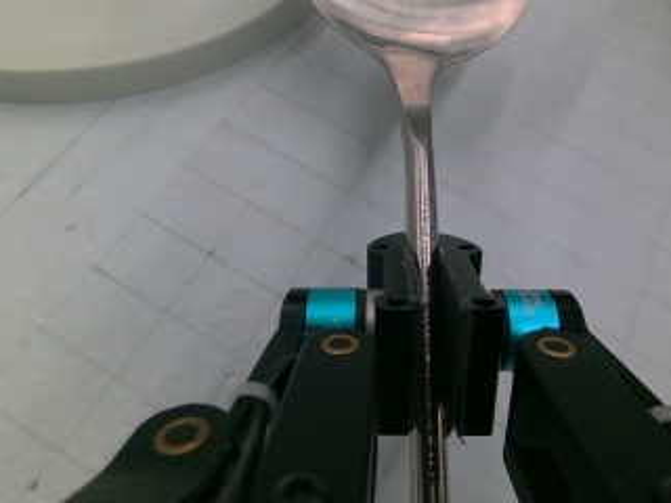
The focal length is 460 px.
the spoon at pixel (416, 126) observed depth ... 102 millimetres
the spot at pixel (334, 258) z distance from camera ... 135 millimetres
camera-to-spot at pixel (401, 476) distance ... 102 millimetres
closer to camera (the spot at pixel (246, 374) vs the spot at pixel (560, 483)) ... The spot at pixel (560, 483)
lens-to-spot at pixel (607, 172) distance ... 151 millimetres
depth of the spot at pixel (512, 248) ... 139 millimetres
